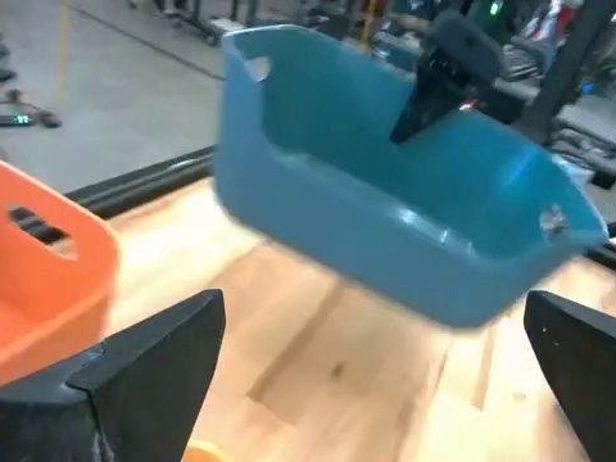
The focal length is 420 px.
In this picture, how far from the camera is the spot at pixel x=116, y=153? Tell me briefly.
The spot at pixel x=116, y=153 sits about 2104 mm away.

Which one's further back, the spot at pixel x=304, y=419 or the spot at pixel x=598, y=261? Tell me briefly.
My answer is the spot at pixel x=598, y=261.

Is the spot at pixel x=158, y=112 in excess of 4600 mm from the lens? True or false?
false

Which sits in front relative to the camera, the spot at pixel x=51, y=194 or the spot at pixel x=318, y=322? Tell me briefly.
The spot at pixel x=51, y=194 is closer to the camera.

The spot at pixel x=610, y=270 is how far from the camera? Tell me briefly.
Approximately 596 mm.

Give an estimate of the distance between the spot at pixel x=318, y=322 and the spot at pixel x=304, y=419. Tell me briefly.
Looks like 93 mm.

